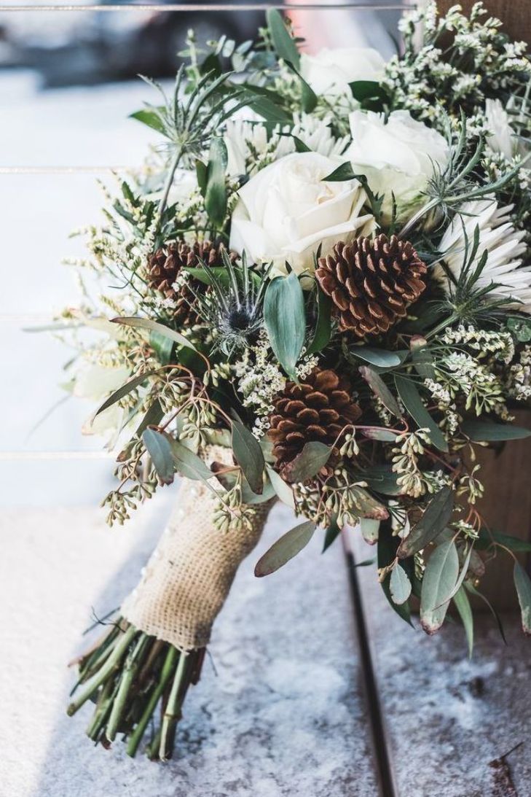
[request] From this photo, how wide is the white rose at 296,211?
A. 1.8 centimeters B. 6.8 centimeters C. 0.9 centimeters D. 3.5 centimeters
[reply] B
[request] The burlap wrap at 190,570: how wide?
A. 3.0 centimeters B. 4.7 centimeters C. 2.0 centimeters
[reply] B
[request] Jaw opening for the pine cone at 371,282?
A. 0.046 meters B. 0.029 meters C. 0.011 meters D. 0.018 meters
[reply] A
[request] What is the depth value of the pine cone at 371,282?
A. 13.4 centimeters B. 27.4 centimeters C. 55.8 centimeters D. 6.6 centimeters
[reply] C
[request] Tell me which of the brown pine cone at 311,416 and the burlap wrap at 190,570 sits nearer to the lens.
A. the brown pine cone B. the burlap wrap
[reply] A
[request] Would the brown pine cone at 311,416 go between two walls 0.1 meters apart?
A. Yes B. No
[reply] A
